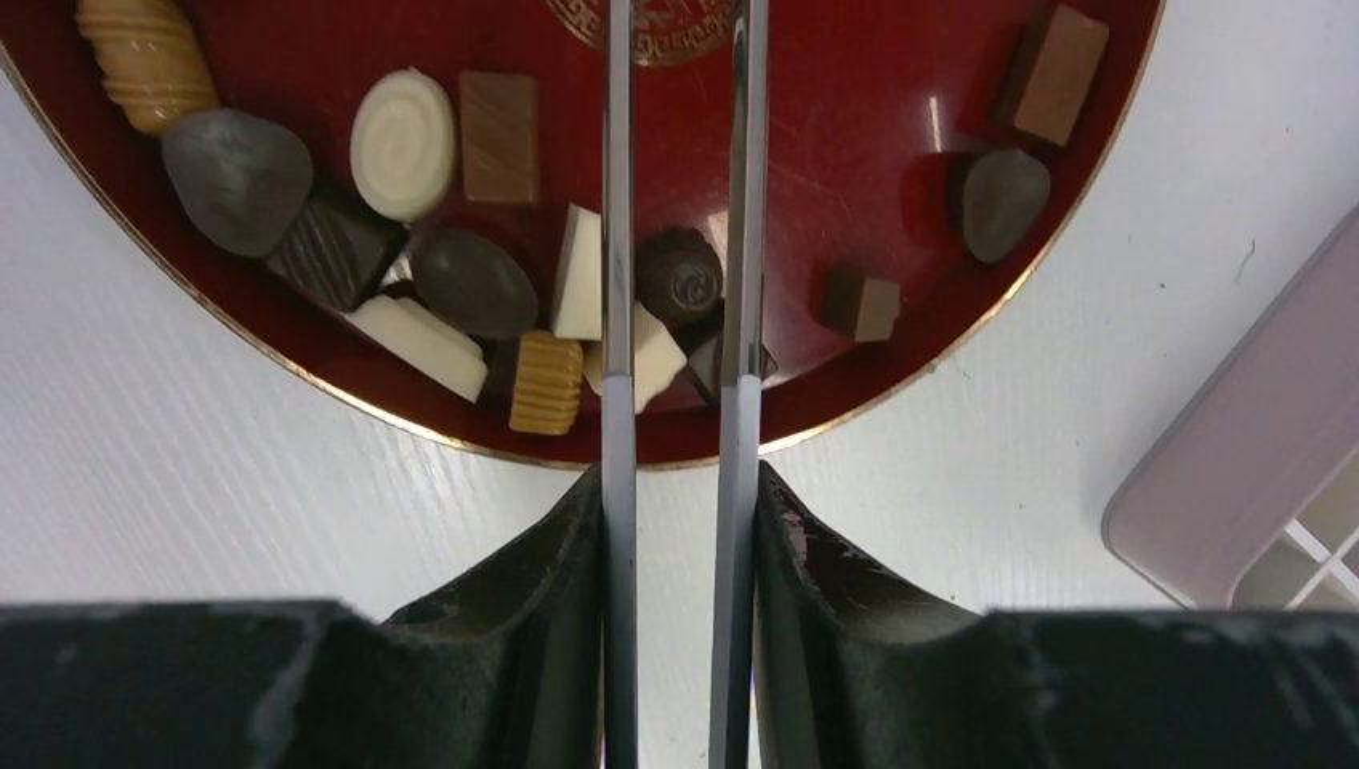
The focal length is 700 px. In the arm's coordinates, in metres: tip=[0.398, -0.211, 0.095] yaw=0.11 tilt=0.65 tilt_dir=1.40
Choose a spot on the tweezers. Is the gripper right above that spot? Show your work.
Tweezers: pixel (742, 351)
Spot straight below the gripper: (643, 404)
Offset right in the picture ≈ 0.004 m
Offset up in the picture ≈ 0.033 m
Picture right, in the arm's axes = (cos(yaw), sin(yaw)) = (cos(0.11), sin(0.11)) = (0.994, 0.110)
Picture up, in the arm's axes = (-sin(yaw), cos(yaw)) = (-0.110, 0.994)
Move = offset right * picture right + offset up * picture up = 0.004 * (0.994, 0.110) + 0.033 * (-0.110, 0.994) = (0.000, 0.033) m
New position = tip + move = (0.398, -0.211) + (0.000, 0.033) = (0.398, -0.178) m
Distance to move = sqrt(0.000^2 + 0.033^2) = 0.033 m
Lined up (within 0.02 m)? 0.033 >= 0.02, so no
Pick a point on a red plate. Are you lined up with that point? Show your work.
Red plate: pixel (890, 68)
Spot straight below the gripper: (643, 404)
Offset right in the picture ≈ 0.082 m
Offset up in the picture ≈ 0.097 m
Picture right, in the arm's axes = (cos(yaw), sin(yaw)) = (cos(0.11), sin(0.11)) = (0.994, 0.110)
Picture up, in the arm's axes = (-sin(yaw), cos(yaw)) = (-0.110, 0.994)
Move = offset right * picture right + offset up * picture up = 0.082 * (0.994, 0.110) + 0.097 * (-0.110, 0.994) = (0.071, 0.105) m
New position = tip + move = (0.398, -0.211) + (0.071, 0.105) = (0.469, -0.106) m
Distance to move = sqrt(0.071^2 + 0.105^2) = 0.127 m
Lined up (within 0.02 m)? 0.127 >= 0.02, so no
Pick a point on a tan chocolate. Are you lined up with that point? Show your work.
Tan chocolate: pixel (157, 79)
Spot straight below the gripper: (643, 404)
Offset right in the picture ≈ -0.112 m
Offset up in the picture ≈ 0.085 m
Picture right, in the arm's axes = (cos(yaw), sin(yaw)) = (cos(0.11), sin(0.11)) = (0.994, 0.110)
Picture up, in the arm's axes = (-sin(yaw), cos(yaw)) = (-0.110, 0.994)
Move = offset right * picture right + offset up * picture up = -0.112 * (0.994, 0.110) + 0.085 * (-0.110, 0.994) = (-0.121, 0.072) m
New position = tip + move = (0.398, -0.211) + (-0.121, 0.072) = (0.277, -0.139) m
Distance to move = sqrt((-0.121)^2 + 0.072^2) = 0.141 m
Lined up (within 0.02 m)? 0.141 >= 0.02, so no
